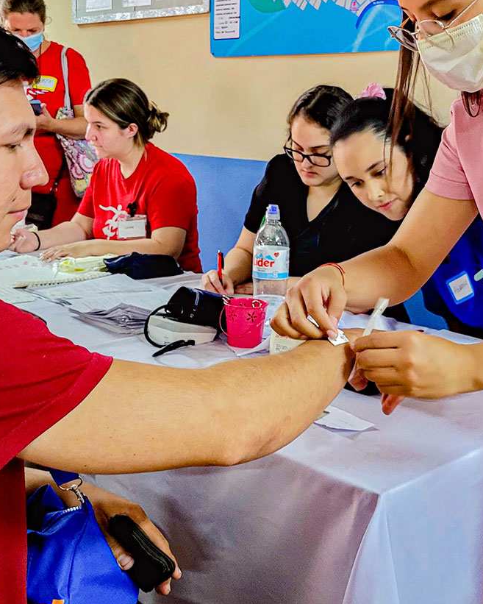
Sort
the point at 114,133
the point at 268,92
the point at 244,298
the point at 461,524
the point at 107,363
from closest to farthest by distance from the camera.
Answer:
the point at 107,363
the point at 461,524
the point at 244,298
the point at 114,133
the point at 268,92

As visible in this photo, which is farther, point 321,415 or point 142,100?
point 142,100

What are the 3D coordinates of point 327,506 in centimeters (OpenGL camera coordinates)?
(12, -29, -108)

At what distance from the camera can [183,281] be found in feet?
7.78

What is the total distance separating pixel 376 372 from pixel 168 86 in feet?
10.6

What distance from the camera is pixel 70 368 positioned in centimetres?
72

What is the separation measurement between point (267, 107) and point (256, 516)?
8.40 ft

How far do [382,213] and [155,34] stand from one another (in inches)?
96.6

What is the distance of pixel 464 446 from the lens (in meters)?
1.16

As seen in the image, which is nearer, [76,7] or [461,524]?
[461,524]

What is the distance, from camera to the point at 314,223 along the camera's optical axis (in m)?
2.46

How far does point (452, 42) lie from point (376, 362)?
492 mm

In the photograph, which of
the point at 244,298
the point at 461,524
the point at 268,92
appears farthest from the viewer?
the point at 268,92

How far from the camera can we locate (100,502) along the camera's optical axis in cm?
121

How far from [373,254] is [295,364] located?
46 cm

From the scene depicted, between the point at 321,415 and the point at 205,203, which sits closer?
the point at 321,415

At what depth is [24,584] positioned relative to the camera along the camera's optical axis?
0.86 m

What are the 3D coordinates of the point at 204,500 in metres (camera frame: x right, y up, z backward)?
(-0.06, -0.33, -1.27)

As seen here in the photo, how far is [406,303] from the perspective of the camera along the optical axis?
8.99 ft

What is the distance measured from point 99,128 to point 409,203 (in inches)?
52.0

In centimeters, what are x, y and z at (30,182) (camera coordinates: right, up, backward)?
(-28, 16, -101)

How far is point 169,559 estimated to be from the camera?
3.61 feet

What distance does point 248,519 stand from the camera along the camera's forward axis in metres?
1.21
